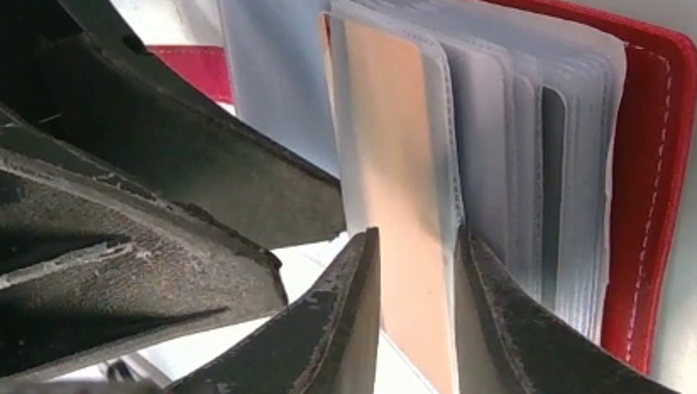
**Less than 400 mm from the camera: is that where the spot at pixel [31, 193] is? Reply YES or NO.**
YES.

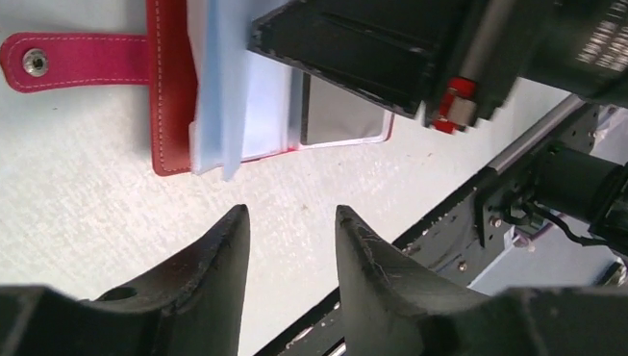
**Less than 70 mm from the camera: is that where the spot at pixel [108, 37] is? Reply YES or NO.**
NO.

